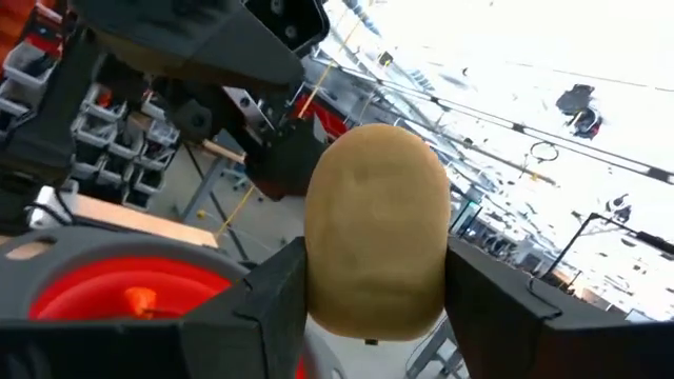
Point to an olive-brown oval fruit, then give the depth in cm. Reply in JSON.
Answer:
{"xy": [378, 234], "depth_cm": 9.0}

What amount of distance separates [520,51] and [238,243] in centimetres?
374.4

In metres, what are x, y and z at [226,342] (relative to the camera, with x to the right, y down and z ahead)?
(-0.015, 0.021, 0.046)

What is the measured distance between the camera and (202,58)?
4.59 inches

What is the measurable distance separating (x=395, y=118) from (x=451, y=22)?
60.62 inches

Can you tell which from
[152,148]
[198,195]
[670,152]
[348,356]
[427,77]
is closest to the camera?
[152,148]

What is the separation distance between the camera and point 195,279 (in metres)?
0.308

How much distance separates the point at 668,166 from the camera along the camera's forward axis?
3263mm

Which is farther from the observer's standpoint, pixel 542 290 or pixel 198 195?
pixel 198 195

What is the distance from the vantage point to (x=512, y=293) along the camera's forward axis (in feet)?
0.216

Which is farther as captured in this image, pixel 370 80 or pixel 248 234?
pixel 370 80

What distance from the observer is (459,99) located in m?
4.812

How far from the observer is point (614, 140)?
3584 mm

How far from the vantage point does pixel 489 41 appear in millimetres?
4102

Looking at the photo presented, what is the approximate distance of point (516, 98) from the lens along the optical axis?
421.8 cm

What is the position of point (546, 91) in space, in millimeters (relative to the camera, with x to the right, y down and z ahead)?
(2400, -1160, 3888)

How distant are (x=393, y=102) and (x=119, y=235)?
17.544ft

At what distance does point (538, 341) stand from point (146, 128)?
2.311m
